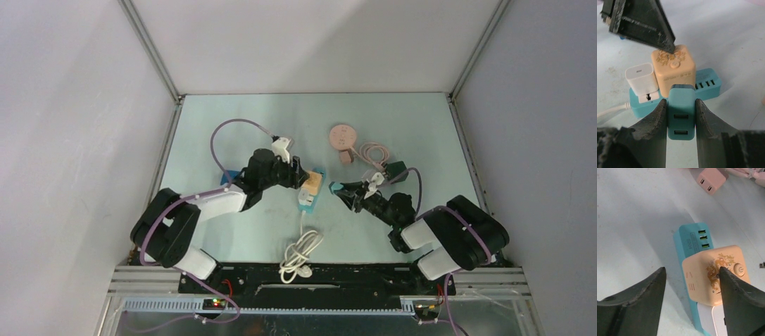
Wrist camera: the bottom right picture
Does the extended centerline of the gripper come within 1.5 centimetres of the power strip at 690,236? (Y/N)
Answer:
N
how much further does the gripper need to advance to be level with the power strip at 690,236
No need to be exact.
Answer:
Around 7 centimetres forward.
